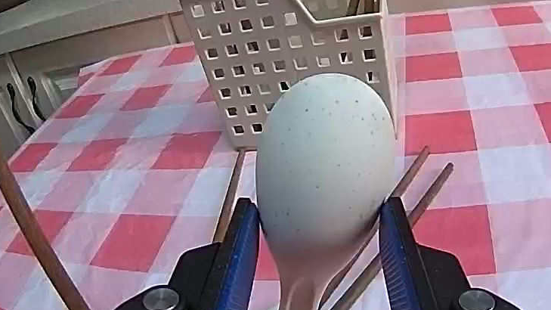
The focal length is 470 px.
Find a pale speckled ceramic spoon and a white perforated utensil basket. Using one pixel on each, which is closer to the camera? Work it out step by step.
Pale speckled ceramic spoon: at (326, 160), depth ≈ 10.8 cm
White perforated utensil basket: at (294, 47), depth ≈ 33.4 cm
Comparison: 10.8 < 33.4
Closer: pale speckled ceramic spoon
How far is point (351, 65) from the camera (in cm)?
33.5
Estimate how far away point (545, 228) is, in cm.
25.3
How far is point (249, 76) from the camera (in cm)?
35.3
